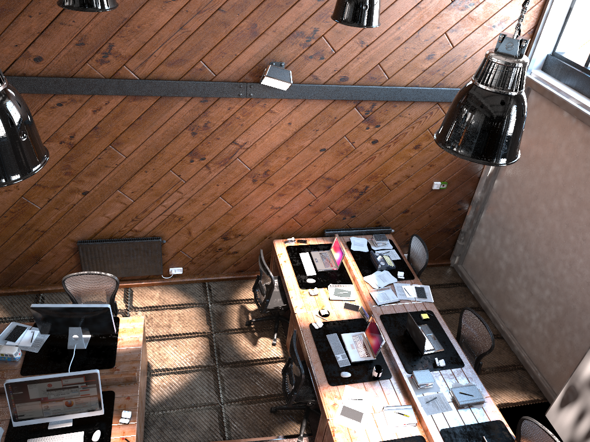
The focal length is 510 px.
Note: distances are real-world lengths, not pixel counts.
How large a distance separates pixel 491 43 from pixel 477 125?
4.19 m

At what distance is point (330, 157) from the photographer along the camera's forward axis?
6466 millimetres

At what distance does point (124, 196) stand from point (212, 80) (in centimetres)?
178

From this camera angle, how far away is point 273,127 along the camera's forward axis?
6.05 meters

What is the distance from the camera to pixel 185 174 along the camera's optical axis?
6.15m

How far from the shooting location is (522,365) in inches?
258

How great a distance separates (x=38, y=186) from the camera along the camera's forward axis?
5.83 meters

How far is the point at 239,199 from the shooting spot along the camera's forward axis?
6.54 m

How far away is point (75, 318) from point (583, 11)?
6.59m

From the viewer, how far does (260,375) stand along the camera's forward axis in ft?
19.6

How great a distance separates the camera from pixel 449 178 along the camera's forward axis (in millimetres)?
7109

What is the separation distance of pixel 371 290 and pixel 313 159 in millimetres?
1782

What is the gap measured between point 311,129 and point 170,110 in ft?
5.45

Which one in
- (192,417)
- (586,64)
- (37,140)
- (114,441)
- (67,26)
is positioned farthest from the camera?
(586,64)

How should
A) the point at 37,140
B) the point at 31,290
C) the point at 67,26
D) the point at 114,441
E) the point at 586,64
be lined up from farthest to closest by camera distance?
the point at 31,290 → the point at 586,64 → the point at 67,26 → the point at 114,441 → the point at 37,140

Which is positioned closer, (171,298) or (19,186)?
(19,186)

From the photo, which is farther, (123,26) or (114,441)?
(123,26)

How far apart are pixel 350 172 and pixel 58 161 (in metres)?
3.51

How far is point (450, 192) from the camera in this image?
7.28 m

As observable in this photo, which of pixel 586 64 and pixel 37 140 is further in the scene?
pixel 586 64

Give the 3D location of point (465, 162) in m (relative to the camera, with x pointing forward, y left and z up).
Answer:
(7.01, -2.34, 0.80)

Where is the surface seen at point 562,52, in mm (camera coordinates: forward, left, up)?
(6234, -3265, 2056)

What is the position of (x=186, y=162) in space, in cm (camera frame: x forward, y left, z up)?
(606, 128, 69)
